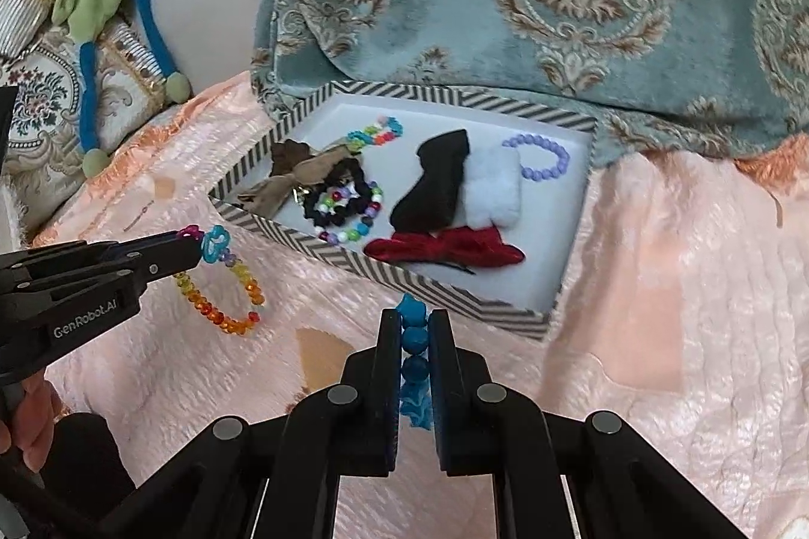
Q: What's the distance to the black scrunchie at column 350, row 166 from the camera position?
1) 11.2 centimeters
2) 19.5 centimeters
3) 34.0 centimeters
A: 3
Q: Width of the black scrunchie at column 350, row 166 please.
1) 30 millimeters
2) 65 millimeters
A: 2
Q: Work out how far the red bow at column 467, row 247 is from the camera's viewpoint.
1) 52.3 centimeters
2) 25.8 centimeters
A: 2
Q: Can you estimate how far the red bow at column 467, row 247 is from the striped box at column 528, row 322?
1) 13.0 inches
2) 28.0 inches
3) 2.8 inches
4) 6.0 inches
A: 3
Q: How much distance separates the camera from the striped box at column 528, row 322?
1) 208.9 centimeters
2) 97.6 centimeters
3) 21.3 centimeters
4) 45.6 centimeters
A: 3
